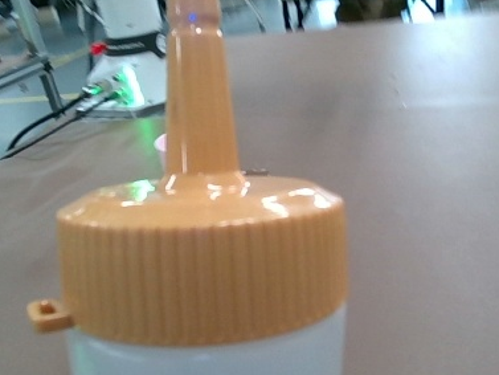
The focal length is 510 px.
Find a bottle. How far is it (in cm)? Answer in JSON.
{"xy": [201, 305], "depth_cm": 7.6}
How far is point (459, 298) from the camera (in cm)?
45.9
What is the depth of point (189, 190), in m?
0.089
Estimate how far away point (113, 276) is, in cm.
7.6
